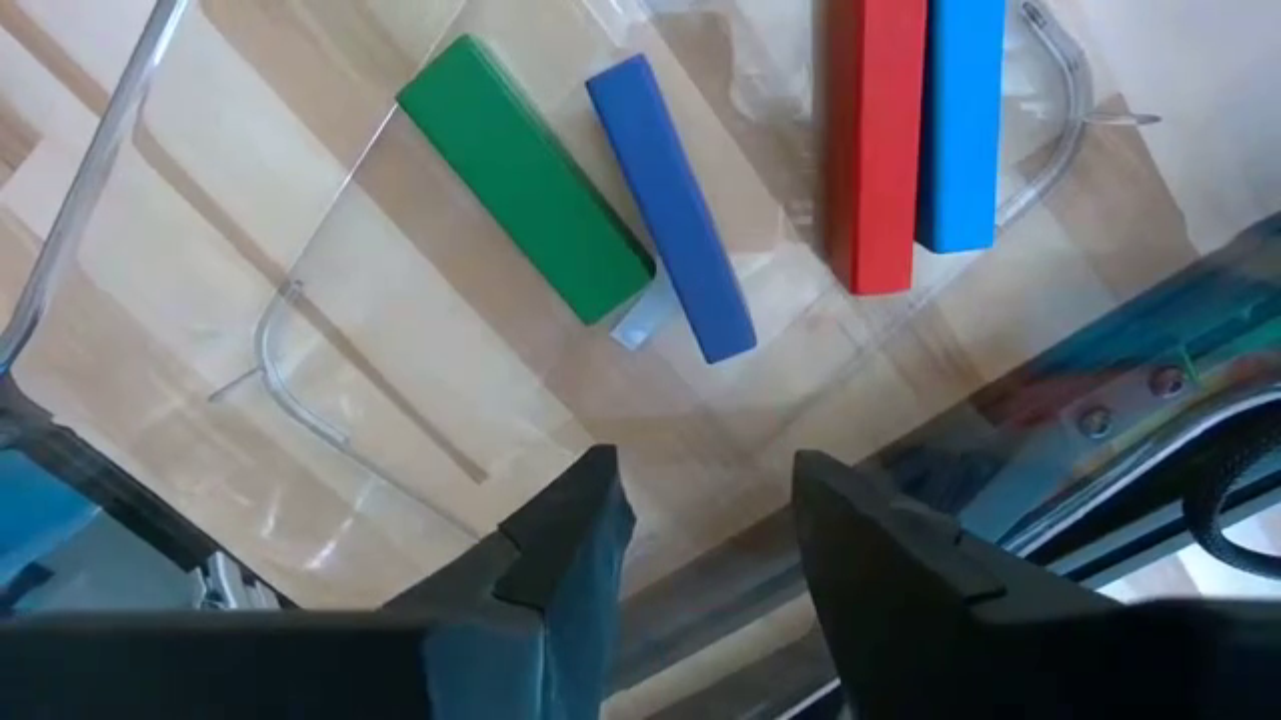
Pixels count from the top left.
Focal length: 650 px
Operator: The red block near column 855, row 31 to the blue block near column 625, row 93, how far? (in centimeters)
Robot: 5.2
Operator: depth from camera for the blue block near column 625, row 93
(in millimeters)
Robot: 144
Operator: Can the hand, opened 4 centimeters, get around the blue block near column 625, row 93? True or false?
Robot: true
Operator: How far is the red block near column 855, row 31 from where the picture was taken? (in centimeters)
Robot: 14.0
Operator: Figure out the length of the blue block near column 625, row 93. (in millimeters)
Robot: 75
